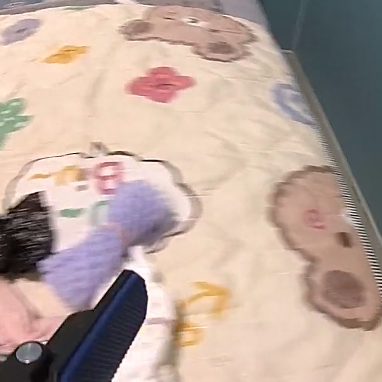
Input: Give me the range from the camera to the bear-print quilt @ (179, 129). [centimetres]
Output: roughly 43.6 centimetres
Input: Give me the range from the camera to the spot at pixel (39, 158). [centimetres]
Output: roughly 40.8 centimetres
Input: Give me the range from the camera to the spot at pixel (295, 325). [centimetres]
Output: roughly 27.0 centimetres
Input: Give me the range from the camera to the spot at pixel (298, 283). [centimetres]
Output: roughly 29.6 centimetres
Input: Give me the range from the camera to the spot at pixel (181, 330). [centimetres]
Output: roughly 27.5 centimetres
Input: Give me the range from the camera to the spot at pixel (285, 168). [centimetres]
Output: roughly 39.1 centimetres
